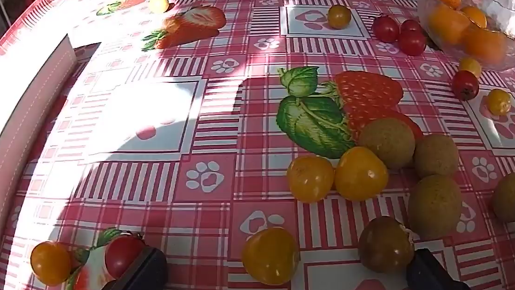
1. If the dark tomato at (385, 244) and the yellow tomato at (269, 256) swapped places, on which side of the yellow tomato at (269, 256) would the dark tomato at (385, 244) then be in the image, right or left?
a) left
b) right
a
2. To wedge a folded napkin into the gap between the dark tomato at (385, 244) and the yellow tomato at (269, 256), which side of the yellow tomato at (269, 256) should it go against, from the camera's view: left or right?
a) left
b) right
b
